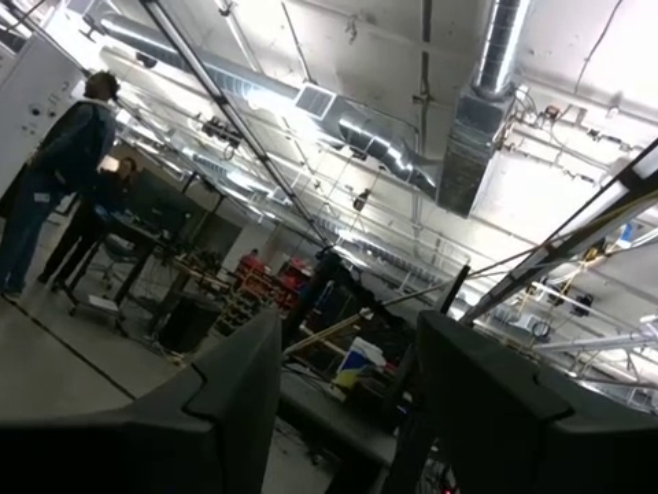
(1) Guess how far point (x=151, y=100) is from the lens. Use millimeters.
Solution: 4621
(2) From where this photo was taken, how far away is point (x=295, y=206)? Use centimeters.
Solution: 478.6
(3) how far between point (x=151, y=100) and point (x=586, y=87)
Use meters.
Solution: 4.028
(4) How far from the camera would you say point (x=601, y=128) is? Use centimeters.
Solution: 240.9
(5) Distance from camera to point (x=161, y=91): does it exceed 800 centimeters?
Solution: No
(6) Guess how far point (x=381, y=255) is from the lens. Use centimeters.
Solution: 478.6
